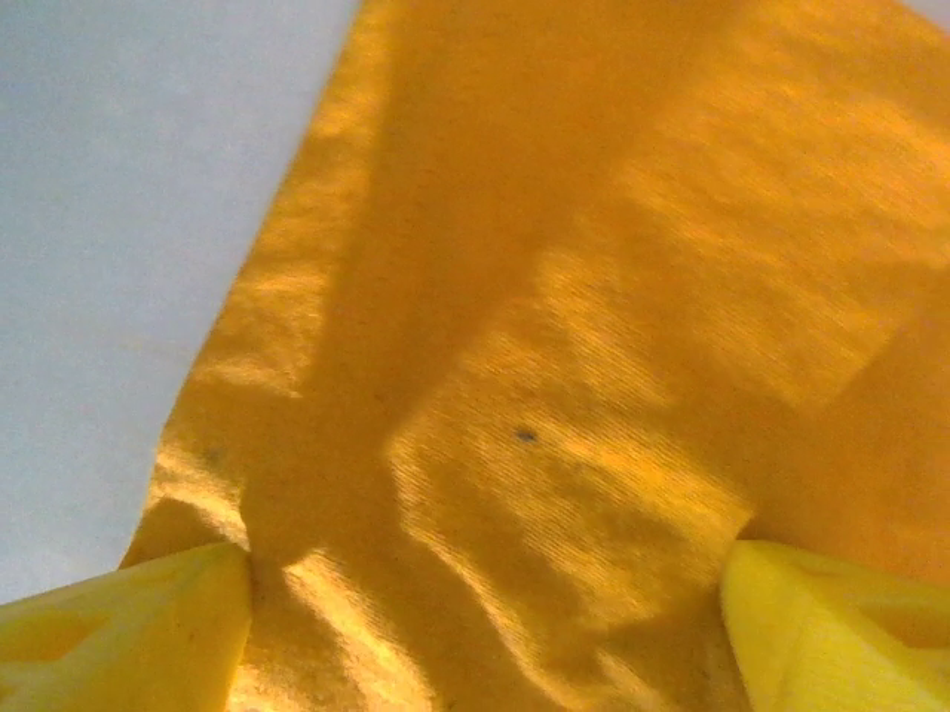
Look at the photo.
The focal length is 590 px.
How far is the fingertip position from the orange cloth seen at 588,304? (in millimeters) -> 46 millimeters
